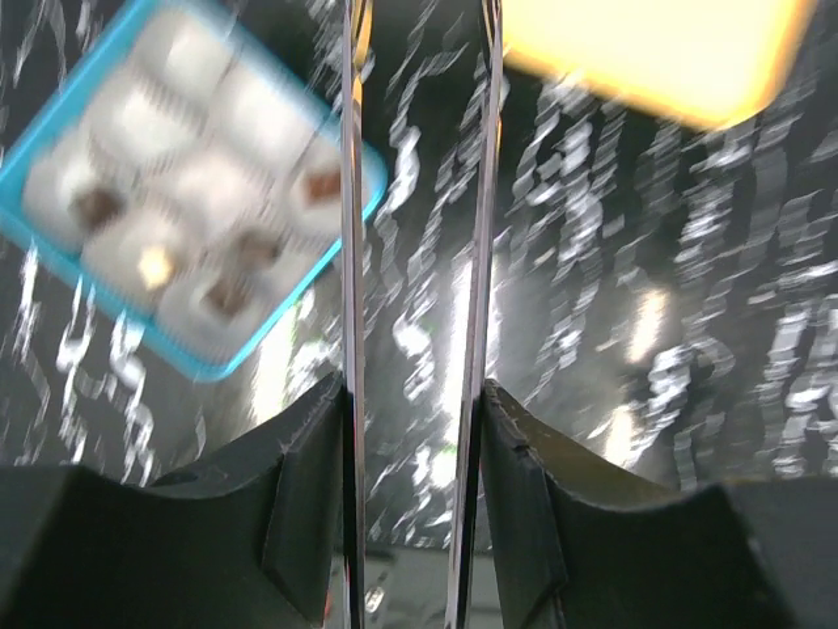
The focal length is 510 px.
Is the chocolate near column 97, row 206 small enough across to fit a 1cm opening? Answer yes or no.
no

